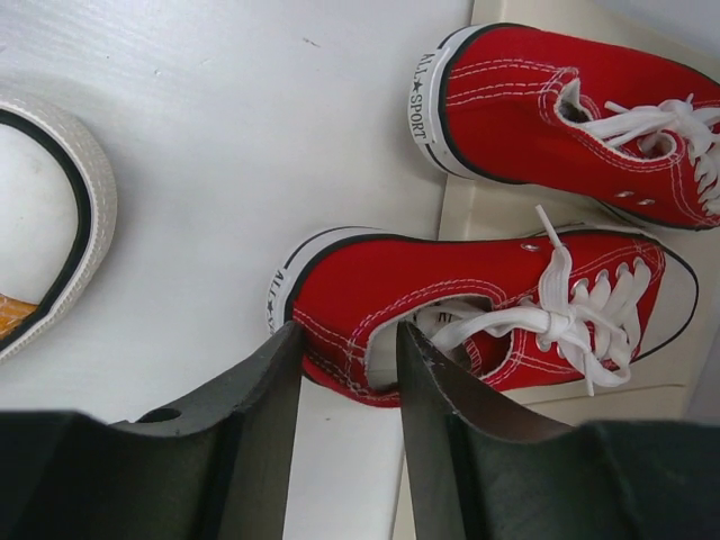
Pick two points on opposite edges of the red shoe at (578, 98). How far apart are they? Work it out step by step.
Real span ≈ 6.3 cm
Opposite edges: (557, 188), (593, 41)
Span in the image = √((593 − 557)² + (188 − 41)²) = 151 px
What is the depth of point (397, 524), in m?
0.268
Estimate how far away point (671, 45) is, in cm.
25.5
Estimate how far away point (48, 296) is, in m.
0.147
